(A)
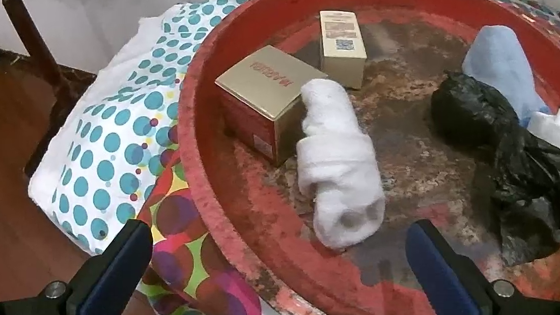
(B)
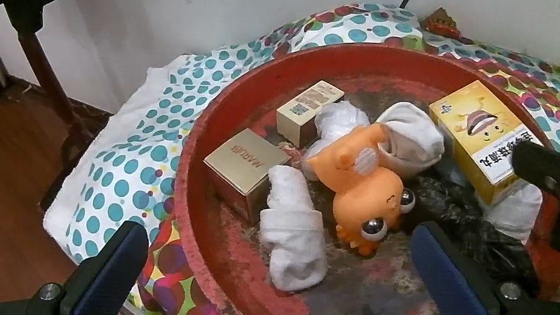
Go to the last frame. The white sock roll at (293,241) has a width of 0.038m.
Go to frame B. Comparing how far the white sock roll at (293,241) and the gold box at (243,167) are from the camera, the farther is the gold box.
